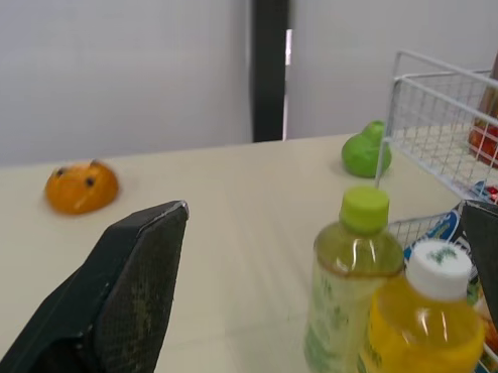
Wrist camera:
Could a parallel gripper set to 6 centimeters close around the yellow cap @ [366, 204]? Yes or no?
Yes.
Not the length, the width: how wide is the white cap @ [438, 270]? Round it.
3 centimeters.
How far away does the white cap @ [438, 270] sit from the point where this was shot? Round it.
18 centimeters.
